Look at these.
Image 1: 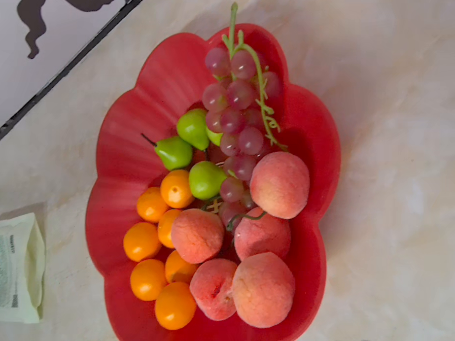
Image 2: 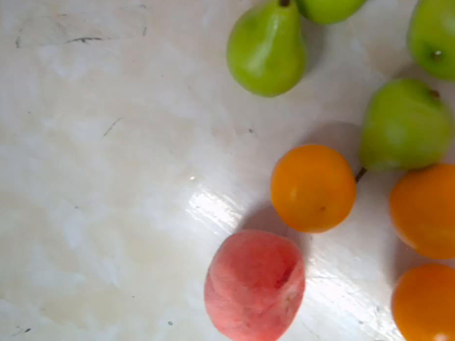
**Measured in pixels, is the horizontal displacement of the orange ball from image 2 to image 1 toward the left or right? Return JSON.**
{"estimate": "left"}

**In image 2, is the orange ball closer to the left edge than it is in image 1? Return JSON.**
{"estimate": "no"}

